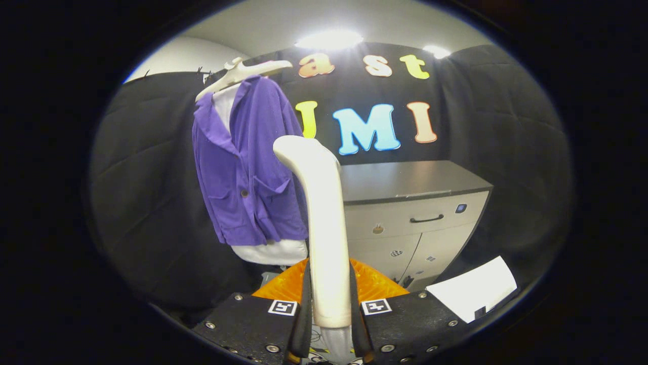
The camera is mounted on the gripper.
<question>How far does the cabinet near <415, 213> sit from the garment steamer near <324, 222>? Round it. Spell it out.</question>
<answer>Thirty-nine centimetres</answer>
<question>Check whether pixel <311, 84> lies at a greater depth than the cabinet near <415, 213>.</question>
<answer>Yes</answer>
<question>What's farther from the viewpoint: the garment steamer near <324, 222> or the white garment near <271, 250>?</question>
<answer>The white garment</answer>
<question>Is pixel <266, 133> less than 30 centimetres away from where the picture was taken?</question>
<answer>No</answer>
